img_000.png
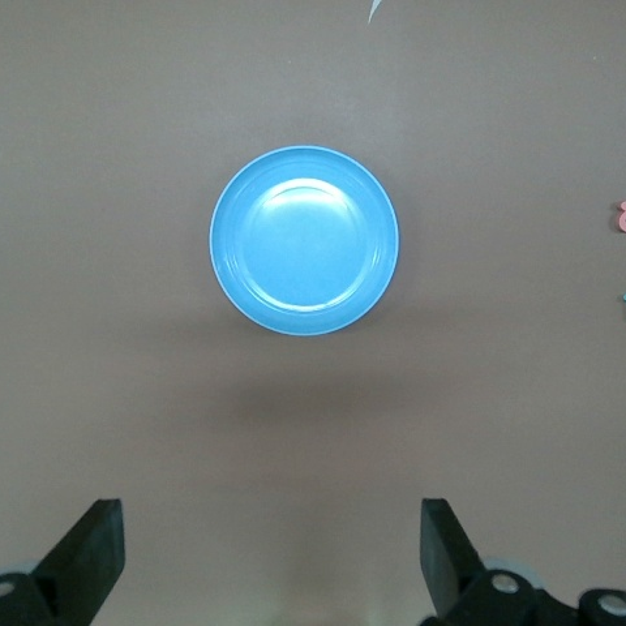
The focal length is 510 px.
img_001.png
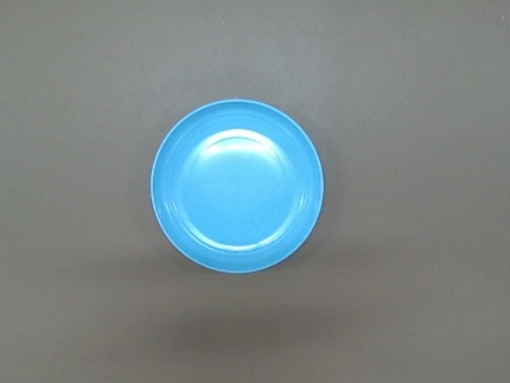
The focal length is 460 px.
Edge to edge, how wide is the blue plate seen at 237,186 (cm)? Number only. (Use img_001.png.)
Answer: 19.7
